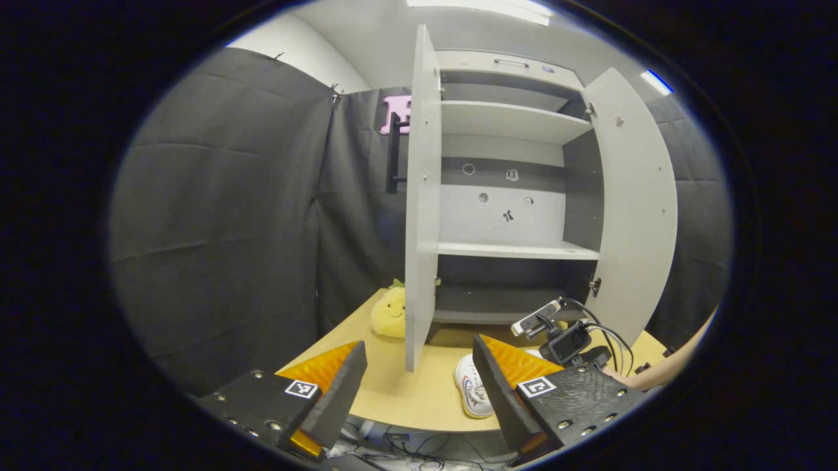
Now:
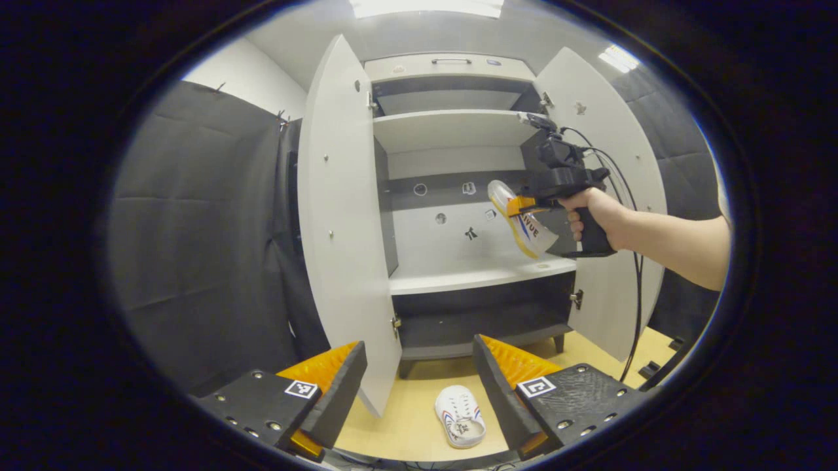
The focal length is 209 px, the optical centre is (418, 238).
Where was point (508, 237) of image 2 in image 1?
[541, 223]
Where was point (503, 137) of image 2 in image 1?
[549, 135]
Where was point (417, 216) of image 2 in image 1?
[462, 192]
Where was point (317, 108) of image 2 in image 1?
[420, 85]
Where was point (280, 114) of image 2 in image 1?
[333, 87]
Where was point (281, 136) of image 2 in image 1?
[334, 106]
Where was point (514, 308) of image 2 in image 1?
[535, 290]
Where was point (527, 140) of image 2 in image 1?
[569, 141]
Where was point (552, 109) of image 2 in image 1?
[595, 118]
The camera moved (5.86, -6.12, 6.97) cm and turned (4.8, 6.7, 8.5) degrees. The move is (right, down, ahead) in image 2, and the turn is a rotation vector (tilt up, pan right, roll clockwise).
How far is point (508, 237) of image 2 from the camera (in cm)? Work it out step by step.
Same point in image 1: (541, 223)
Lens distortion: too large to triangulate
Estimated depth ≈ 72.8 cm
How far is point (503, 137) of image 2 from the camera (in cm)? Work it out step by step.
Same point in image 1: (549, 135)
Lens distortion: too large to triangulate
Estimated depth ≈ 59.7 cm
